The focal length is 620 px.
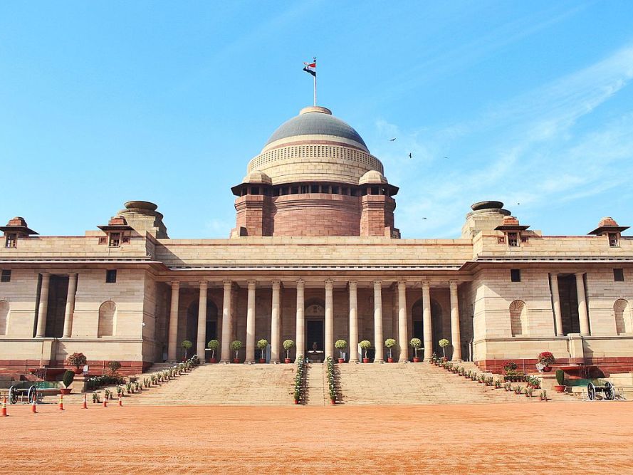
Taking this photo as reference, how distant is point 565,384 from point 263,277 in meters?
22.1

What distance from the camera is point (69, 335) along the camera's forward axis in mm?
43876

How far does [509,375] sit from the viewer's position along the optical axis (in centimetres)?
3699

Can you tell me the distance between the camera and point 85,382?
36.3 metres

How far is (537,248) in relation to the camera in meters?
45.0

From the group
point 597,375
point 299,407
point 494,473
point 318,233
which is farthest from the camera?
point 318,233

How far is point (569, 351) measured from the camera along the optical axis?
140 ft

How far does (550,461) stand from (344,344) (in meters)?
33.4

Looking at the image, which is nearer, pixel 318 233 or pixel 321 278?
pixel 321 278

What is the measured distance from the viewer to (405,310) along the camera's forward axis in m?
47.1

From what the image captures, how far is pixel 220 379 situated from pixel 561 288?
27.5 m

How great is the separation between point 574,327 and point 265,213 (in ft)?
96.9

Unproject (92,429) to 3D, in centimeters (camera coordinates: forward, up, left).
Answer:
(1887, -578, 674)

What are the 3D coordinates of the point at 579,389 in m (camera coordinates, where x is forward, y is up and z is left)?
(33.53, -8.25, -14.27)

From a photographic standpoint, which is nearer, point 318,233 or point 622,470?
point 622,470

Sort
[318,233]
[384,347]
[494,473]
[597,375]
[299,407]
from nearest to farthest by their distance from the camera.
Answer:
[494,473]
[299,407]
[597,375]
[384,347]
[318,233]

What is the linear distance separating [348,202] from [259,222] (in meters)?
8.94

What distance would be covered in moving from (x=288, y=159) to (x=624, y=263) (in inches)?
1297

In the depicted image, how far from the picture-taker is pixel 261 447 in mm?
14736

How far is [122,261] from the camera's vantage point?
143 ft

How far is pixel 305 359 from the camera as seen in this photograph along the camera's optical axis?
45177mm

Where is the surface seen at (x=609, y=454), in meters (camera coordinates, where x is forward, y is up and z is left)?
(13.21, -4.64, -6.26)

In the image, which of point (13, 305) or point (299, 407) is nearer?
point (299, 407)
